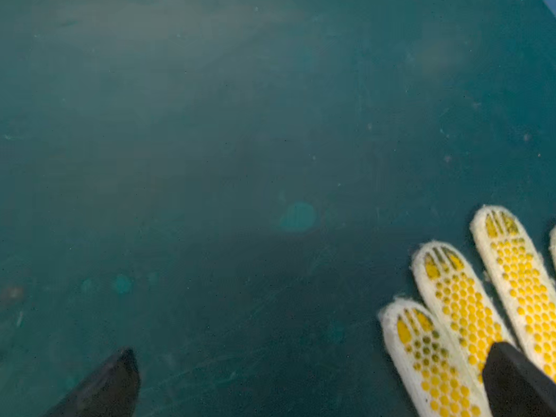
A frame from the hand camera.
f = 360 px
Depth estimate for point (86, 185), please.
19.1 centimetres
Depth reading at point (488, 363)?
9.7 centimetres
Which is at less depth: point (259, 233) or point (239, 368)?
point (239, 368)
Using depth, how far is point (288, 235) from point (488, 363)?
10.5 centimetres
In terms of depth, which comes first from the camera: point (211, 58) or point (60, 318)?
point (60, 318)
